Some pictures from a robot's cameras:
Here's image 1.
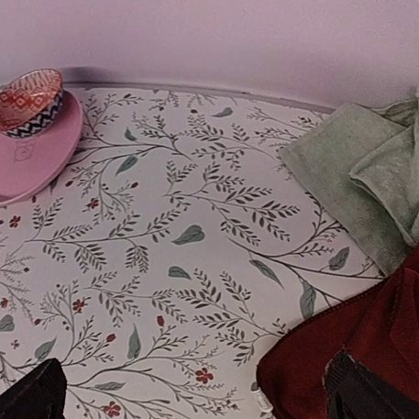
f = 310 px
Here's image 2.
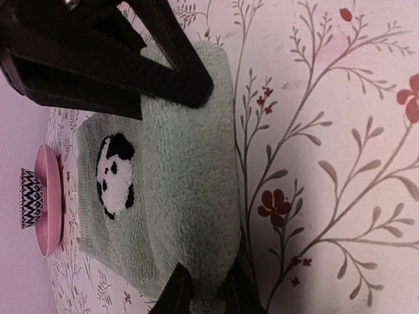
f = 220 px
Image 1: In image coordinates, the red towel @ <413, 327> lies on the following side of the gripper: right.
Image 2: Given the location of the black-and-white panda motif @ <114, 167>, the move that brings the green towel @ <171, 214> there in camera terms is 0.047 m left, 0.015 m up and 0.052 m forward.
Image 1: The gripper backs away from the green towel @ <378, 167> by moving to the left.
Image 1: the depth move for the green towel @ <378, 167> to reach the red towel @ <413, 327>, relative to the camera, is closer
